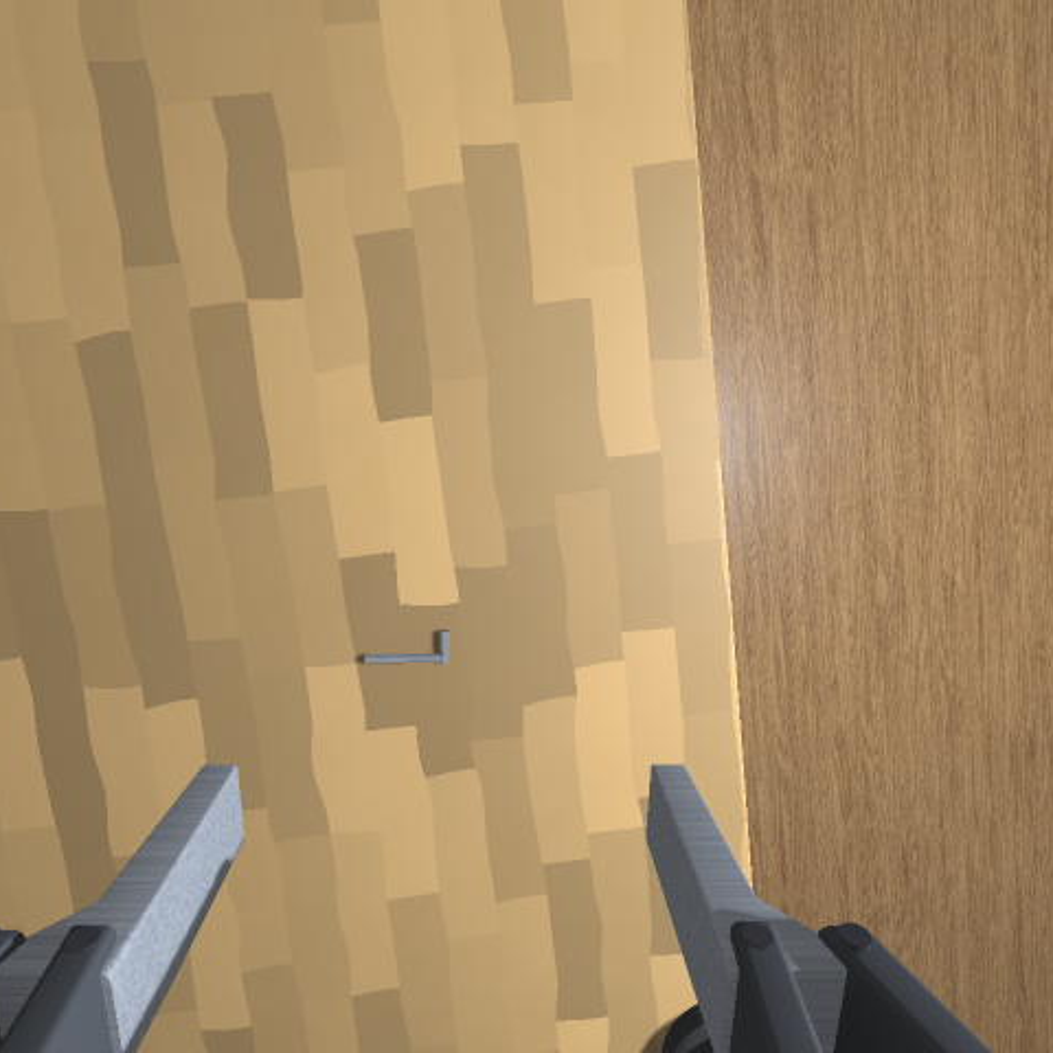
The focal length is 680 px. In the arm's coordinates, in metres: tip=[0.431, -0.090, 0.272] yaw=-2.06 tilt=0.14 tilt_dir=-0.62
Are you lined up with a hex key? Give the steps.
Hex key: pixel (415, 657)
Spot straight below the gripper: (467, 569)
Offset right in the image ≈ -0.034 m
Offset up in the image ≈ -0.058 m
Image right, in the arm's axes = (cos(yaw), sin(yaw)) = (cos(-2.06), sin(-2.06)) = (-0.470, -0.883)
Image up, in the arm's axes = (-sin(yaw), cos(yaw)) = (0.883, -0.470)
Move = offset right * image right + offset up * image up = -0.034 * (-0.470, -0.883) + (-0.058) * (0.883, -0.470) = (-0.035, 0.057) m
Goal = tip + move = (0.431, -0.090) + (-0.035, 0.057) = (0.396, -0.033) m
Length of the move = sqrt((-0.035)^2 + 0.057^2) = 0.067 m
Lined up (within 0.02 m)? 0.067 >= 0.02, so no
